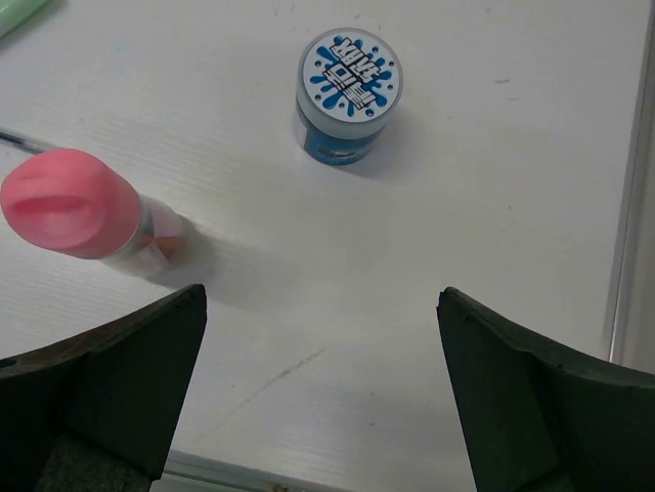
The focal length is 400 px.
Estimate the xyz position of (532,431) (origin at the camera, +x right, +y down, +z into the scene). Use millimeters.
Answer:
(38, 36, 76)

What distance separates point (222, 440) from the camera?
0.875 feet

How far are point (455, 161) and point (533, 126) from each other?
0.250 ft

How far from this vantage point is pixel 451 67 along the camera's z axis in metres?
0.32

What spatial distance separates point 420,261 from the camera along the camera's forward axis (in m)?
0.30

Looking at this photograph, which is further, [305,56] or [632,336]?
[632,336]

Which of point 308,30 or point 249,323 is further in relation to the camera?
point 308,30

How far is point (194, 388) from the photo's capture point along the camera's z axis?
26.8cm

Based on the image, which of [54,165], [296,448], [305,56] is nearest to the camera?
[54,165]

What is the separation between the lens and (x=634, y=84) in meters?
0.34

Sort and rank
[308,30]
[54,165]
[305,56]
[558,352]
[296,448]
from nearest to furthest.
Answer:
[558,352]
[54,165]
[305,56]
[296,448]
[308,30]

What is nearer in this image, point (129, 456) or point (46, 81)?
point (129, 456)

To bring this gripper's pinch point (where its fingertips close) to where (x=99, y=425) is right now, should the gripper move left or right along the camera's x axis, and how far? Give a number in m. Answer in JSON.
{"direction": "left", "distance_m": 0.044}

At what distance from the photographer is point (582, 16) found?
1.138ft

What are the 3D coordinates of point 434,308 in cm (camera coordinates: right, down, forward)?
(7.2, 4.8, 29.6)

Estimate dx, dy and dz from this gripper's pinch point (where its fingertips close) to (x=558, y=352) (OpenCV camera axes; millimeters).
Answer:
(53, 4, -64)

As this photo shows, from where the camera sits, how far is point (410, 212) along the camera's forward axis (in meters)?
0.30

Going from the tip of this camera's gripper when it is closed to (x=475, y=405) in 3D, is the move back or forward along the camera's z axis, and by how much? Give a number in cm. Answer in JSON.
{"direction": "back", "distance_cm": 4.1}

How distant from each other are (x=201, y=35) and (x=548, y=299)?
1.092 ft

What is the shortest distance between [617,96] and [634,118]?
0.02m

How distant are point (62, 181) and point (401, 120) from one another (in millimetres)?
235

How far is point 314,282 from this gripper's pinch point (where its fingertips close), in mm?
139

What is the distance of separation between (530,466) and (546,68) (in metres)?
0.35

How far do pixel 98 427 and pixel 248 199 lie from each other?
0.712 ft

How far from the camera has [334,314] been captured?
11.28 inches

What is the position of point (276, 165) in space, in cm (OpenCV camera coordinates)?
(-4.4, -5.7, 29.5)

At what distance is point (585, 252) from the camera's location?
0.32 m
